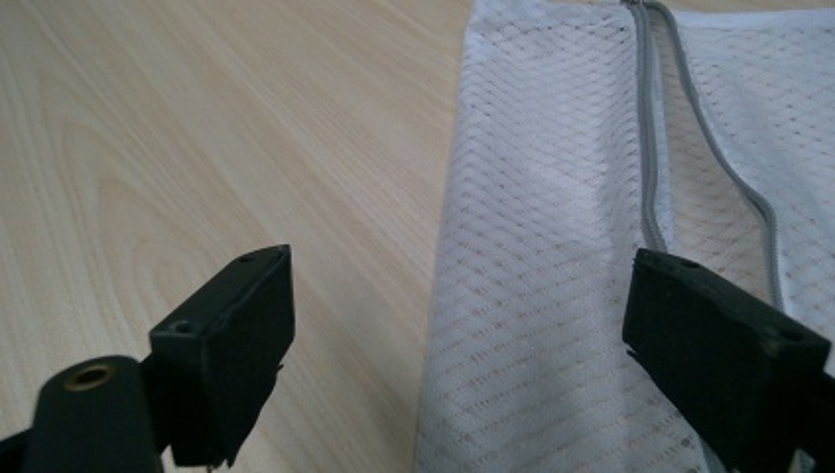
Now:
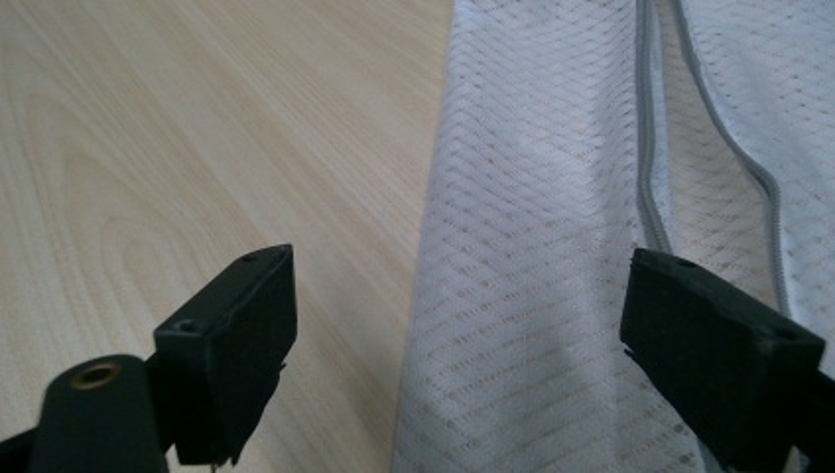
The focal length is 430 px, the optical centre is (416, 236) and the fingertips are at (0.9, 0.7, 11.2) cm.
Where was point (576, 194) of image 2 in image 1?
[583, 217]
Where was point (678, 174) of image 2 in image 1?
[680, 199]
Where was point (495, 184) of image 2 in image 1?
[506, 208]
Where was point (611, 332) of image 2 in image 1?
[619, 349]
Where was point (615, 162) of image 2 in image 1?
[620, 188]
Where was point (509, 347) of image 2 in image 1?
[522, 365]
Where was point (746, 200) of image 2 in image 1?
[744, 224]
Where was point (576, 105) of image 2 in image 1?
[581, 132]
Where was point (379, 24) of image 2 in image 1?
[393, 56]
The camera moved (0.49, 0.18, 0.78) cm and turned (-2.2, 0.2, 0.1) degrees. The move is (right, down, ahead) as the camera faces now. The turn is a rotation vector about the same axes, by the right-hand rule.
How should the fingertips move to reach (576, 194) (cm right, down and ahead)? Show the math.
In image 1: (583, 217)
Lens distortion: small
With the camera's turn undone = (583, 217) rotated by (2.2, -0.2, -0.1) degrees = (582, 200)
Shift in x = 582 - 576 = 6 px, too small to triangulate
Estimated depth ≈ 14.6 cm
Right of the camera = (x - centre x) × depth / focal length = (576 - 416) × 14.6 / 430 = 5.4 cm
Down from the camera = (y - centre y) × depth / focal length = (194 - 236) × 14.6 / 430 = -1.4 cm
From the fingertips = (right, down, depth) - fingertips = (5.4, -1.4, 14.6) - (0.9, 0.7, 11.2) = (4.5, -2.1, 3.4) cm
Between the fingers? no
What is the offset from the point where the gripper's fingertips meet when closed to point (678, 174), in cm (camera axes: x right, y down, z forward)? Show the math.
In image 1: (680, 199)
Lens distortion: small
With the camera's turn undone = (680, 199) rotated by (2.2, -0.2, -0.1) degrees = (679, 182)
Shift in y = 182 - 174 = 8 px, too small to triangulate
Estimated depth ≈ 14.9 cm
Right of the camera = (x - centre x) × depth / focal length = (678 - 416) × 14.9 / 430 = 9.1 cm
Down from the camera = (y - centre y) × depth / focal length = (174 - 236) × 14.9 / 430 = -2.1 cm
From the fingertips = (right, down, depth) - fingertips = (9.1, -2.1, 14.9) - (0.9, 0.7, 11.2) = (8.2, -2.8, 3.7) cm
Between the fingers? no
